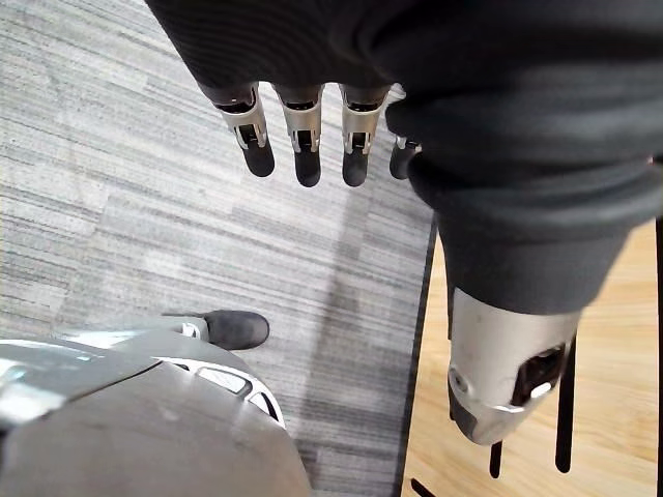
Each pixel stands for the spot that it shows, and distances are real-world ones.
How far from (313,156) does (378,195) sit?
56.7 cm

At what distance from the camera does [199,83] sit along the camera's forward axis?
0.351ft

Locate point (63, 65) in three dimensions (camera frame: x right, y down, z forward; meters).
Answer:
(-0.487, -0.338, 0.552)

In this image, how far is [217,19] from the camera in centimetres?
7.0

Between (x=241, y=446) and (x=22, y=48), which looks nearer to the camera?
(x=241, y=446)

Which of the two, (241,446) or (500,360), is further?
(241,446)

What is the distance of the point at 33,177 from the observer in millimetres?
519

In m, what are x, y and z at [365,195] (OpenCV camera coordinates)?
(0.056, -0.144, 0.721)

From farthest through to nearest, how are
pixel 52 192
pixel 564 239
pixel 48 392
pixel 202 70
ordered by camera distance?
pixel 52 192 > pixel 48 392 > pixel 202 70 > pixel 564 239

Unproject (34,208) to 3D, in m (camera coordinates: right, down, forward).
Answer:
(-0.498, -0.080, 0.514)

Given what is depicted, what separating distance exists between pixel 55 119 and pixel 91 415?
63.6 centimetres

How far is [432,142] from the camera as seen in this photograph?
0.06 metres

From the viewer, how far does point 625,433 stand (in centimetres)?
33.8

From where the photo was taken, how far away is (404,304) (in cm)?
71.5

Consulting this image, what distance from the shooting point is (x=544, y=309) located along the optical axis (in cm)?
7.5

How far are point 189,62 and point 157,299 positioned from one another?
1.802ft

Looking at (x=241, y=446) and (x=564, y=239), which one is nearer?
(x=564, y=239)

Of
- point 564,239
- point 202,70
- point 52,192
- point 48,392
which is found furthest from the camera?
point 52,192

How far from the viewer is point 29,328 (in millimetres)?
492

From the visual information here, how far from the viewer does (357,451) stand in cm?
63.6

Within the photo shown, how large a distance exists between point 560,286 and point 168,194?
0.64 metres

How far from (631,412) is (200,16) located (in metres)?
0.49

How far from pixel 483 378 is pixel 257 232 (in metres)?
0.57
